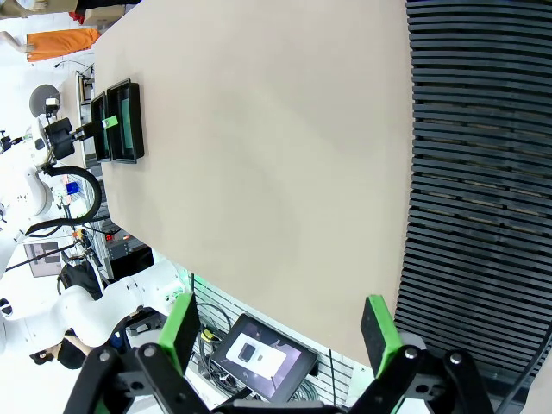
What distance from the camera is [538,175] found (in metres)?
0.18

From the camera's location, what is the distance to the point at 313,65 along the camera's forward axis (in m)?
0.31

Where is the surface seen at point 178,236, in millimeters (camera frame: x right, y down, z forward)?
(-202, 45, 619)

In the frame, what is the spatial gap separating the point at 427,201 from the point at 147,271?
90.3cm

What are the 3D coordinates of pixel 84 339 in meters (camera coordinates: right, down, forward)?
(-0.537, 0.350, 0.699)

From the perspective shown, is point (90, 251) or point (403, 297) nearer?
point (403, 297)

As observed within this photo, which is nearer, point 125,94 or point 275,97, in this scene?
point 275,97

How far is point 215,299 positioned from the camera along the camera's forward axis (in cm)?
87.4

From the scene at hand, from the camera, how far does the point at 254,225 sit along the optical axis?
17.69 inches

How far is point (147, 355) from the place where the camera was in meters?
0.09

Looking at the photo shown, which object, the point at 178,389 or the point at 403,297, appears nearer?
the point at 178,389

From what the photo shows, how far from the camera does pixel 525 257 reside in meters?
0.20

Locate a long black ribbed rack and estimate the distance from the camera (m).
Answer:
[474, 172], 0.217 m

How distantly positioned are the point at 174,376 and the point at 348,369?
0.61 meters

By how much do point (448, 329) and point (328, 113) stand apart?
26.0 centimetres

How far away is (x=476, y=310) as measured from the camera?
238 millimetres

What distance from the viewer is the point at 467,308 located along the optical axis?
24.4 centimetres

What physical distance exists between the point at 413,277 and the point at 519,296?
110mm
